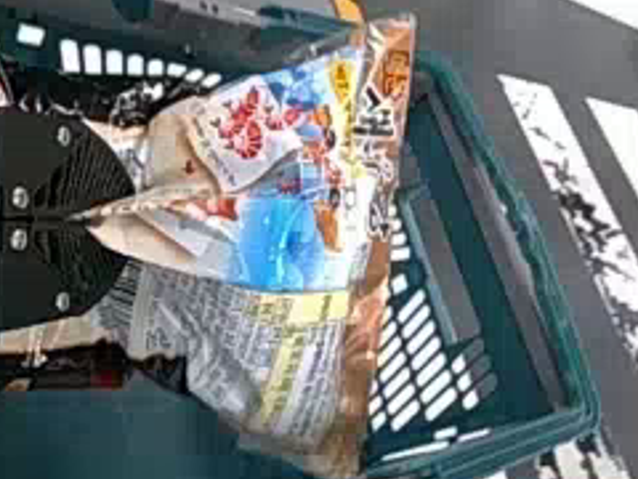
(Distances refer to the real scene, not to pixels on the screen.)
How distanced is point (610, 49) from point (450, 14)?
1.581 meters

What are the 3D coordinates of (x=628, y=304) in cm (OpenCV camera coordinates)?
(117.2, 24.6, 219.5)

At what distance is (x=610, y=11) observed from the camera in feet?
12.481

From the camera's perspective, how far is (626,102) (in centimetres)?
318.6

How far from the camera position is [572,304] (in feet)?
6.513

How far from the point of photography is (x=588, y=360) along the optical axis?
1897mm

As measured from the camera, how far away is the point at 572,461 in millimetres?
1632

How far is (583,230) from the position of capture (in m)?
2.259

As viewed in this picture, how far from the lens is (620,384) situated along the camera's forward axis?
1.934 m

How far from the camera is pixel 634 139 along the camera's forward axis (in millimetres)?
2991

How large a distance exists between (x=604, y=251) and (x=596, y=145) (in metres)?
0.671

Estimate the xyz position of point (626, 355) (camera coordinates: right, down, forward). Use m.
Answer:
(1.072, 0.404, 2.031)
